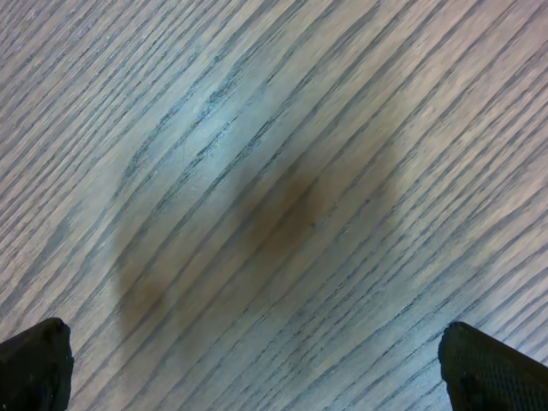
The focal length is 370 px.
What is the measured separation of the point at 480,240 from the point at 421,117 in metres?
0.06

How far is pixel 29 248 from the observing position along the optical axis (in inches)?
5.78

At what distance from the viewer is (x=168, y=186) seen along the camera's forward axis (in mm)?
145

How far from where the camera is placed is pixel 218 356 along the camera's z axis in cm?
15.3

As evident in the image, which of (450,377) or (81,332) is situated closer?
(450,377)

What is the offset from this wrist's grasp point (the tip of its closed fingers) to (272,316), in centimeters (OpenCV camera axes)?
(0.2, 1.1, 5.7)

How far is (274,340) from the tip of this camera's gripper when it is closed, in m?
0.06

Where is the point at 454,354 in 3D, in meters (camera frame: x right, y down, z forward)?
(0.044, 0.036, 0.091)

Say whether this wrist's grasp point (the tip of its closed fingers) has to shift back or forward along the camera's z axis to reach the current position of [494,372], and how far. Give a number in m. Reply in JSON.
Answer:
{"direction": "back", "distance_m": 0.019}

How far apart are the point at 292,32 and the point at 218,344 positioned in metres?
0.13

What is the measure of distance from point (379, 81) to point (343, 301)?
0.09 m

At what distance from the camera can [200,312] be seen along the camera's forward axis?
5.95 inches

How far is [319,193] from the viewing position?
0.15m

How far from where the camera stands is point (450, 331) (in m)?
0.09

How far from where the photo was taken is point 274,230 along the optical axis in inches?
5.83

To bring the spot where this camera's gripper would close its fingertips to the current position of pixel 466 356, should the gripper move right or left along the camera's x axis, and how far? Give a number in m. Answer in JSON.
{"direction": "right", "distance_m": 0.047}

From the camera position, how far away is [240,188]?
0.15m

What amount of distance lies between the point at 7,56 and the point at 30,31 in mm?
13

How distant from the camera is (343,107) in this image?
143 millimetres

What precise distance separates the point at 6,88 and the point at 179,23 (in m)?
0.07

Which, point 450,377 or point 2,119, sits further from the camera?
point 2,119

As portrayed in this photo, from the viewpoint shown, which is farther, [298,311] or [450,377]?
[298,311]

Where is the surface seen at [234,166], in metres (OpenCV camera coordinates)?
(-0.016, -0.015, 0.145)

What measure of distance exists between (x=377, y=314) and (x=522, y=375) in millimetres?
85

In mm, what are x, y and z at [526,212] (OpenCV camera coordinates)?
(101, 3, 149)
